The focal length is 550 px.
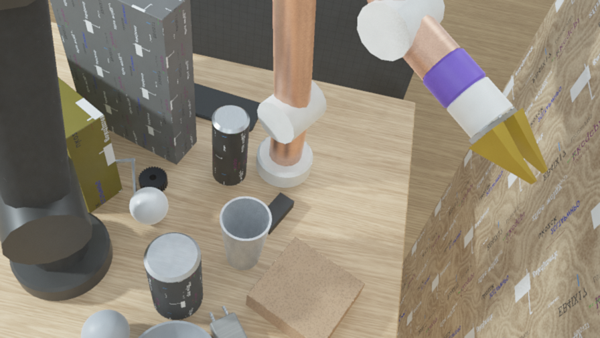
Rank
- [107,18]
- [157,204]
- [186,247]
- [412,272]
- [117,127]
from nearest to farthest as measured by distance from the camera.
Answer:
[186,247] < [107,18] < [157,204] < [117,127] < [412,272]

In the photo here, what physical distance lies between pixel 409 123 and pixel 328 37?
301 millimetres

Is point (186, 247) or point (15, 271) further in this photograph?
point (15, 271)

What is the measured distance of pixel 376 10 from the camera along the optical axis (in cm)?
58.1

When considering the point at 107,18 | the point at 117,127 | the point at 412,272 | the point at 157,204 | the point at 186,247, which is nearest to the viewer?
the point at 186,247

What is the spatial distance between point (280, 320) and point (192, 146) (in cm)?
33.4

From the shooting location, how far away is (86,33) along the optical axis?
0.734 metres

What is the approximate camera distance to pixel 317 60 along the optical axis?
1219mm

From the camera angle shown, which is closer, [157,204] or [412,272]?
[157,204]

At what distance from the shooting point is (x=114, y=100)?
81.9 centimetres

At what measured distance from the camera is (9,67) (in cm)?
44.4

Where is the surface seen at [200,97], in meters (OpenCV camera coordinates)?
(-0.173, -0.124, 0.950)

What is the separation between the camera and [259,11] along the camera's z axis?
3.763ft

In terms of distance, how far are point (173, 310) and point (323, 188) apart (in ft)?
1.010

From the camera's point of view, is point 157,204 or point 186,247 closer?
point 186,247

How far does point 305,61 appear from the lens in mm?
695

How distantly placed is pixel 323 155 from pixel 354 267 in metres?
0.210

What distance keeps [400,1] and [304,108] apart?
22.5 centimetres

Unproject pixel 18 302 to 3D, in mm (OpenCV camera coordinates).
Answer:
(-365, 172, 707)

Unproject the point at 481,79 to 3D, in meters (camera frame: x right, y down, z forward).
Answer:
(0.189, -0.094, 0.571)

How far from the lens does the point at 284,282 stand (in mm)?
730

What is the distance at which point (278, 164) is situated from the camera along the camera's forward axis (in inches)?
33.38

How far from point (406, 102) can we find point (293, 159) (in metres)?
0.294
